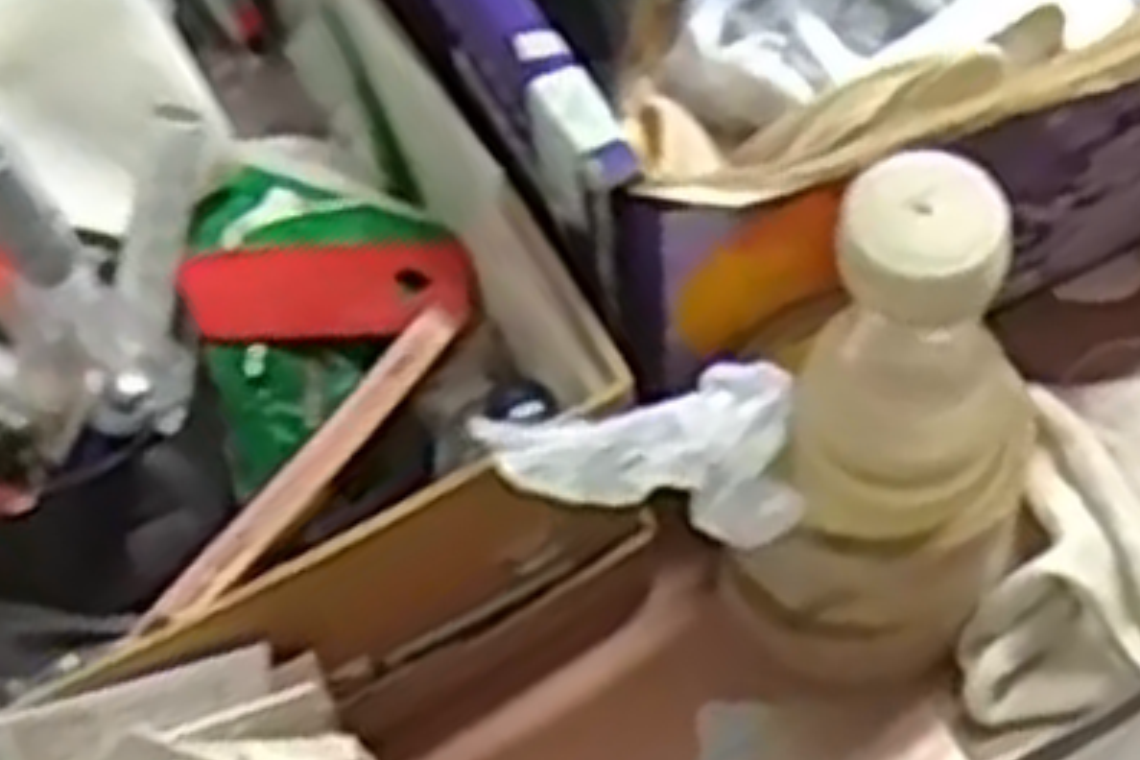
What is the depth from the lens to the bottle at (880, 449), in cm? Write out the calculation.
Edge pixels: (979, 164), (812, 681)
Real size parallel to the image plane ≈ 14.7 cm
Size in the image = √((979 - 812)² + (681 - 164)²) = 543 px
Focal length ≈ 2090 px
Depth = focal length × real size / size in the image = 2090 × 14.7 / 543 = 56.6 cm
